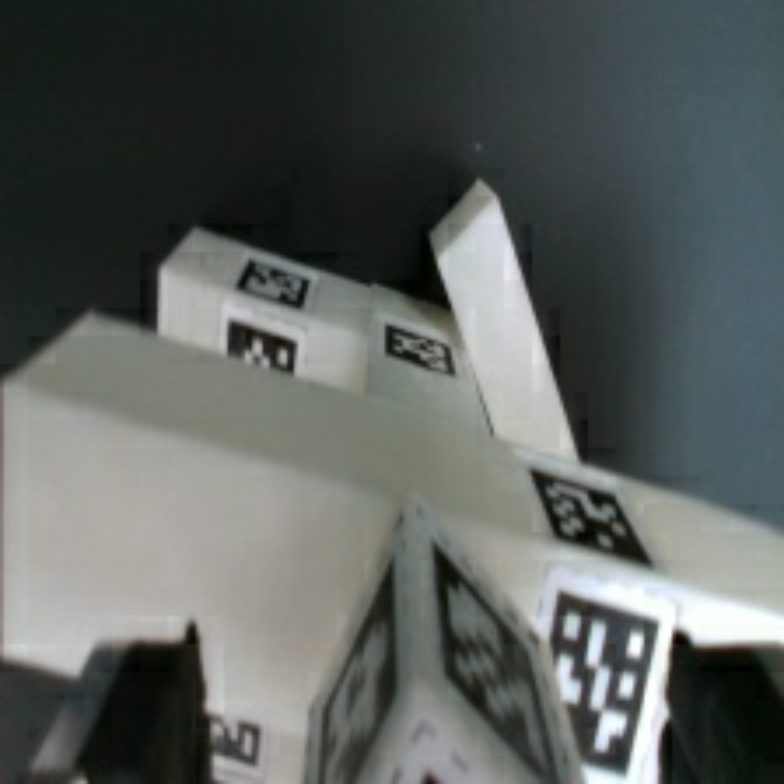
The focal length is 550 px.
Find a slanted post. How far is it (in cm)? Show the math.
Position in the image: (498, 309)
Endpoints: (463, 339), (533, 317)
Size in the image = √((533 - 463)² + (339 - 317)²) = 73 px
Physical size ≈ 2.1 cm
Distance from the camera = focal length × physical size / size in the image = 550 × 2.1 / 73 = 15.8 cm
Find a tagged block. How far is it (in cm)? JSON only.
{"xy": [474, 666], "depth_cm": 7.3}
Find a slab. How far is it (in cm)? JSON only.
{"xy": [246, 456], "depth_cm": 9.5}
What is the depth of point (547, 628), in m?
0.10
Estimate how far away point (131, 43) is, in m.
0.18
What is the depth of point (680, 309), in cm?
19.8
